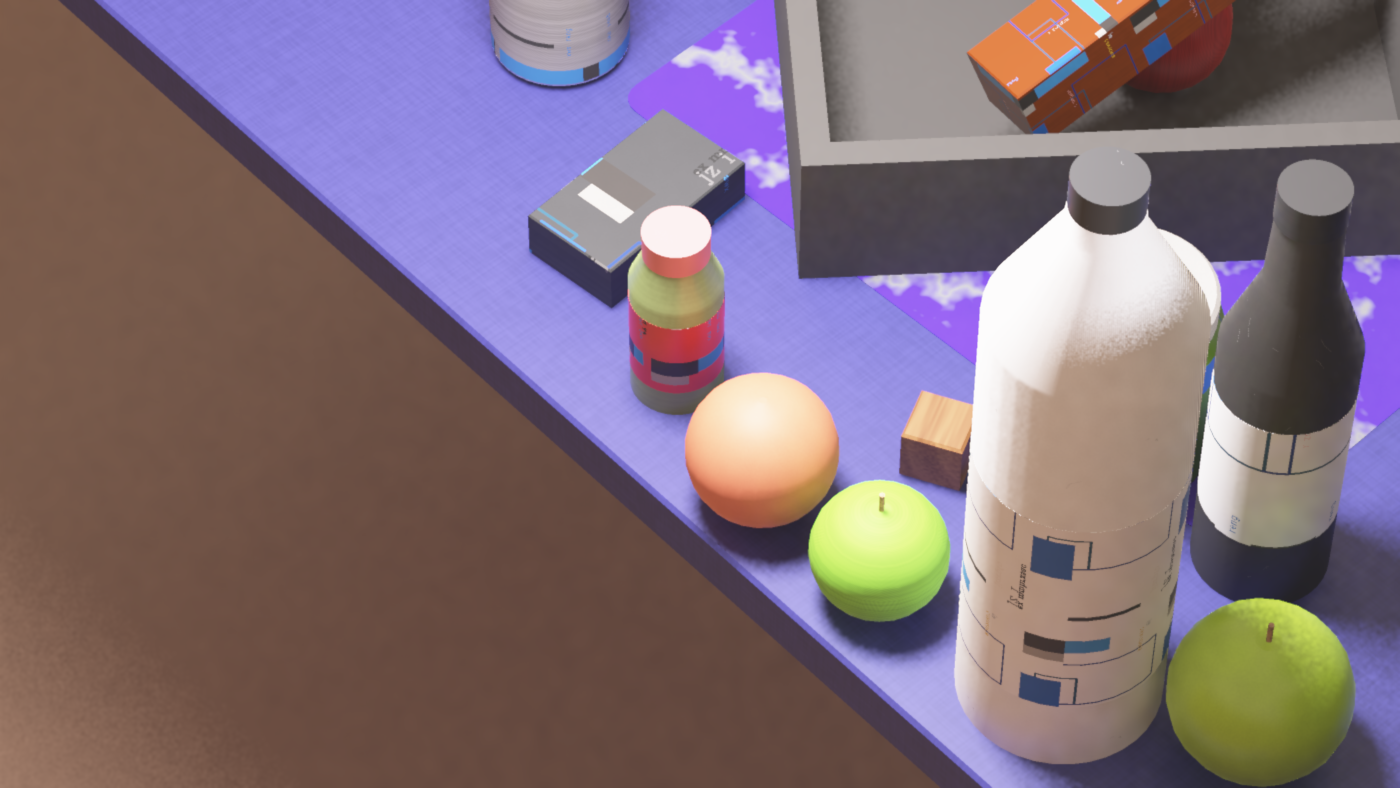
Q1. Find the depth of the box @ (625, 195). Give it in feet. Answer in a sentence.
A1. The box @ (625, 195) appears at a camera distance of 6.6 feet.

Q2. What's the depth to the point at (1191, 231) (feet)? Answer in a sentence.
A2. The point at (1191, 231) appears at a camera distance of 6.6 feet.

Q3. Estimate the camera's range to the point at (374, 370). Give it in feet. Answer in a sentence.
A3. From the viewpoint of this photo, the point at (374, 370) is 10.0 feet away.

Q4. Camera-to-bottle @ (1282, 403) range (feet)? Answer in a sentence.
A4. By my estimate, the bottle @ (1282, 403) is 5.9 feet from the camera.

Q5. From the viewpoint of this shot, is the point at (1177, 164) under 10 feet away? Reply YES or NO.
A5. YES

Q6. Need to know if the point at (469, 218) is further from the camera than the point at (788, 668). Reply YES or NO.
A6. NO

Q7. Is it more than 9.6 feet from the camera to the point at (883, 43)? Reply YES or NO.
A7. NO

Q8. what is distance of the point at (846, 45) to the camera
Give it in feet. Answer in a sentence.
A8. The point at (846, 45) sits 6.9 feet from the camera.

